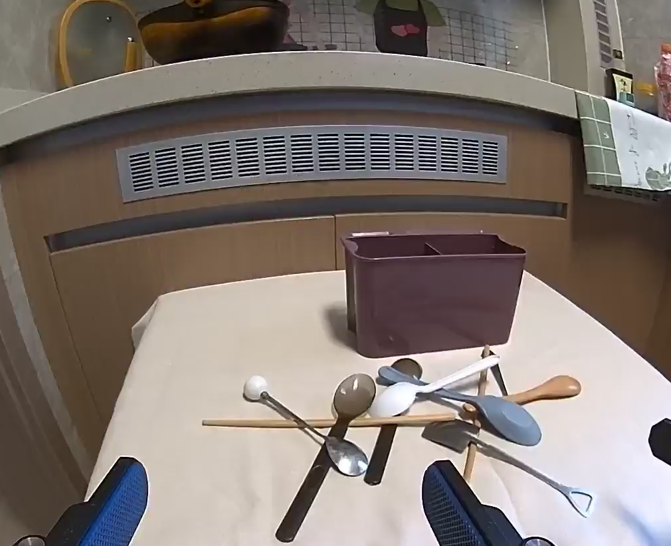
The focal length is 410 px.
**Question:** If you measured from the camera, how much farther would the surface at column 414, row 191 be than the maroon holder @ column 435, row 300, in centimetres? Digits only.
**Answer:** 22.1

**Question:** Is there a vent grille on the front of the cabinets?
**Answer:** Yes, there is a vent grille on the front of the cabinets.

**Question:** Could you work out the distance between the surface at column 315, row 362 and the maroon holder @ column 435, row 300, in centimetres? Digits only.
**Answer:** 13.3

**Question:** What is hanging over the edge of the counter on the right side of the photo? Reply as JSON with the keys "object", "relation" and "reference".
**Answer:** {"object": "cloth", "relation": "hanging over", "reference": "counter edge"}

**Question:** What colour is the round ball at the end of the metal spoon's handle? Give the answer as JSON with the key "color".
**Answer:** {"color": "white"}

**Question:** Is it more than 20 centimetres from the camera to the surface at column 315, row 362?
**Answer:** yes

